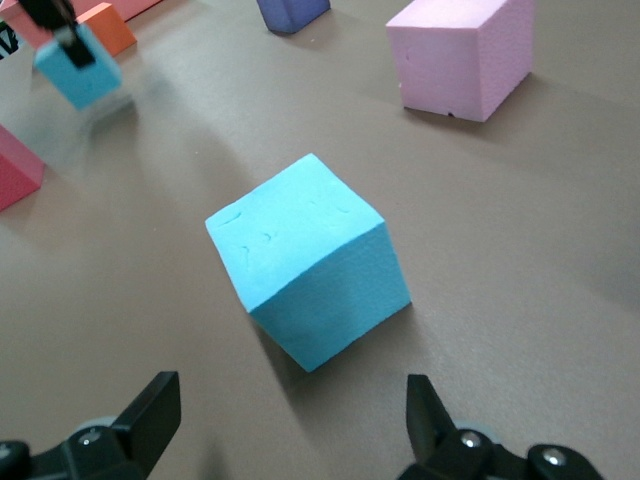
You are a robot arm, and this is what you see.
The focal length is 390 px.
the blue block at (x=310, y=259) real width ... 6.0 cm
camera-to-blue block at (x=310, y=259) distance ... 14.3 cm
